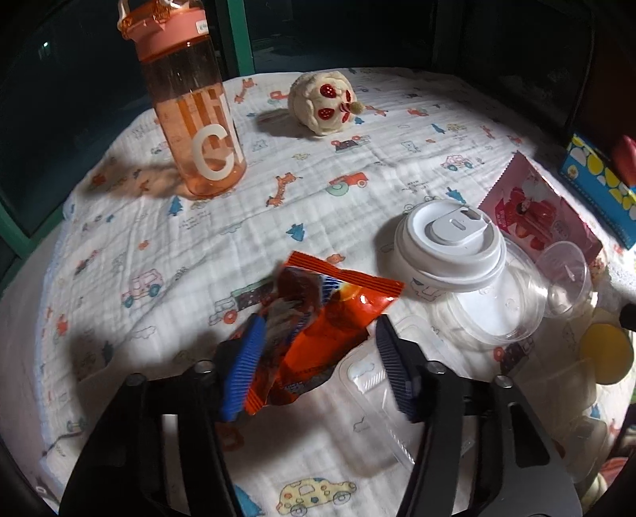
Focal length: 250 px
The spot at [289, 109] or the spot at [479, 387], which one's closer? The spot at [479, 387].
For the spot at [147, 163] and the spot at [398, 319], how much farther from the camera is the first? In cm, please. 14.5cm.
Tell me how far into the scene the spot at [396, 315] sits, measured from the camera. In cm, please. 15.8cm.
the depth at the spot at [336, 164]? In cm, please. 25.4cm.
How far away does the spot at [167, 296] sit from the point where this was shot? In cm, please. 17.2cm.
From the spot at [396, 315], how far is the spot at [167, 296]? In cm, please. 17.8cm.
What's the distance between the spot at [336, 164] and the spot at [479, 387]? In cm, please. 24.4cm.
